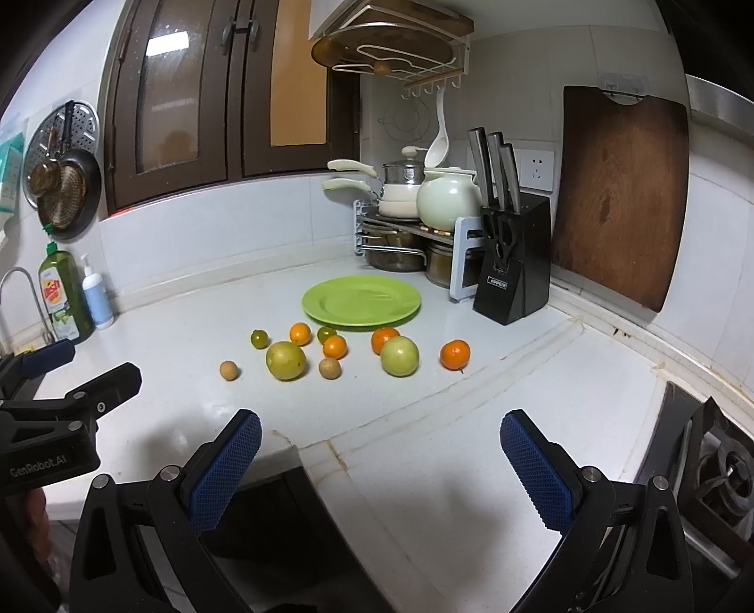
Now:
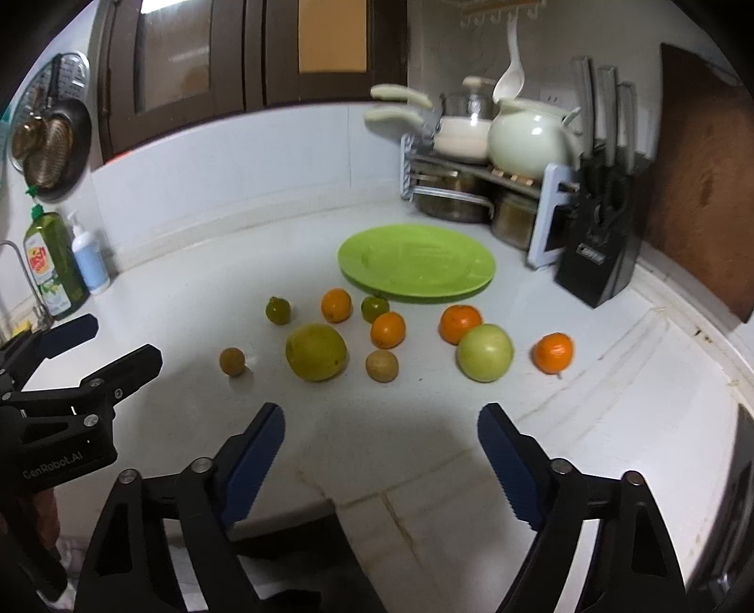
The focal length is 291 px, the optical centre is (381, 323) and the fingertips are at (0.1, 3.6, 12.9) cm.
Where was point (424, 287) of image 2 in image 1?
[365, 319]
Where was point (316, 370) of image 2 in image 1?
[285, 369]
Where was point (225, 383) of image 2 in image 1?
[222, 385]
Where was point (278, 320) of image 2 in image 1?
[260, 345]
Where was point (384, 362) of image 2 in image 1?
[329, 364]
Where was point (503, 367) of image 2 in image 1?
[410, 363]
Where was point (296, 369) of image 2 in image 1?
[272, 370]
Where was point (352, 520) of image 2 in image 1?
[308, 455]
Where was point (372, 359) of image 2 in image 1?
[322, 363]
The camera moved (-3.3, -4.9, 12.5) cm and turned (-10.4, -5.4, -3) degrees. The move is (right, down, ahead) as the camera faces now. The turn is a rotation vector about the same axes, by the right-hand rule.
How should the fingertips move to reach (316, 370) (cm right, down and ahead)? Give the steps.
Match in image 1: (285, 369)
Lens distortion: small
Without the rotation = (285, 369) rotated by (10.4, 5.4, 3) degrees = (315, 311)
Shift in y = 311 − 370 = -59 px
Pixels from centre = 311 − 323 = -12 px
Depth = (focal length × move down − pixels from centre × move ahead) / shift = (291 × (-4.9) − (-12) × 12.5) / (-59) = (-1425.9 − (-150)) / (-59) = -1275.9 / (-59) = 21.6 cm
Right of the camera ≈ -5.0 cm
Down from the camera ≈ 3.6 cm
From the fingertips = (right, down, depth) − fingertips = (-5.0, 3.6, 21.6) − (0.1, 3.6, 12.9) = (-5.1, 0.0, 8.7) cm
Between the fingers? no
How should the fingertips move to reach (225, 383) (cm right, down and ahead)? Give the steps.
Match in image 1: (222, 385)
Lens distortion: large, but it mostly cancels out here
Without the rotation = (222, 385) rotated by (10.4, 5.4, 3) degrees = (257, 323)
Shift in y = 323 − 383 = -60 px
Pixels from centre = 323 − 323 = 0 px
Depth = (focal length × move down − pixels from centre × move ahead) / shift = (291 × (-4.9) − 0 × 12.5) / (-60) = (-1425.9 − 0) / (-60) = -1425.9 / (-60) = 23.8 cm
Right of the camera ≈ -14.5 cm
Down from the camera ≈ 5.5 cm
From the fingertips = (right, down, depth) − fingertips = (-14.5, 5.5, 23.8) − (0.1, 3.6, 12.9) = (-14.6, 1.9, 10.9) cm
Between the fingers? no
